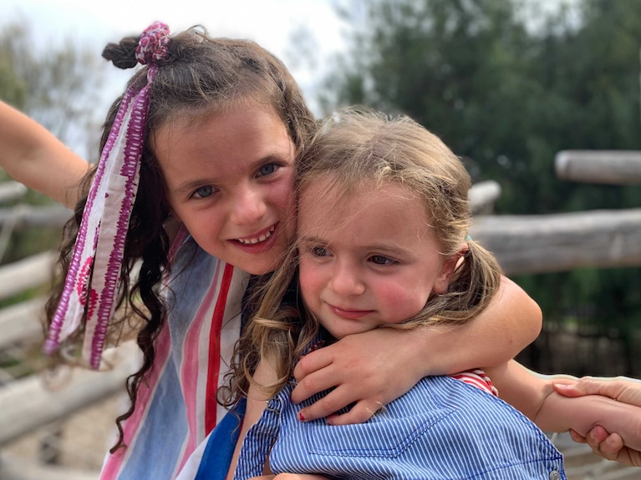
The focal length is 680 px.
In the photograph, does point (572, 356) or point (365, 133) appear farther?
point (572, 356)

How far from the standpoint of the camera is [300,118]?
43.9 inches

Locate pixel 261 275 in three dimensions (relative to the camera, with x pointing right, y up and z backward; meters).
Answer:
(-0.10, -0.06, -1.10)

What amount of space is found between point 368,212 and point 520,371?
0.38 metres

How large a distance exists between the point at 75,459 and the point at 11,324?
191 centimetres

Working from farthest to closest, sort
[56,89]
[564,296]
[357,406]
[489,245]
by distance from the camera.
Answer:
[56,89] → [564,296] → [489,245] → [357,406]

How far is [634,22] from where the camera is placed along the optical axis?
6.44 meters

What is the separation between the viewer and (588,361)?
6959mm

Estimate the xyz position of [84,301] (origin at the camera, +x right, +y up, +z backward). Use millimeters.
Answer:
(-379, -99, -1084)

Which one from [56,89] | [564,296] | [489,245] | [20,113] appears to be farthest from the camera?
[56,89]

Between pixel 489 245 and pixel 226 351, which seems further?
pixel 489 245

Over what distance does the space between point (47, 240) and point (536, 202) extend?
546cm

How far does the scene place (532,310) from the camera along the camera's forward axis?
107 cm

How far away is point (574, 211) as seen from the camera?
20.9ft

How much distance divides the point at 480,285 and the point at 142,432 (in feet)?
2.03

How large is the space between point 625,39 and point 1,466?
6.12 metres

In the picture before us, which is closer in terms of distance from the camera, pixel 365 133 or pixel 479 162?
pixel 365 133

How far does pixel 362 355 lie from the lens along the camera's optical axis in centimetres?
91

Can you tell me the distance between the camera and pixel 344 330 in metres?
0.94

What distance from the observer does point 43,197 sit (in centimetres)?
862

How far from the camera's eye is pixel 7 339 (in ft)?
8.41

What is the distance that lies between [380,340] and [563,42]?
664 centimetres

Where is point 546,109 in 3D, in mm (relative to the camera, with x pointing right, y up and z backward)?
(2127, 1225, -6430)
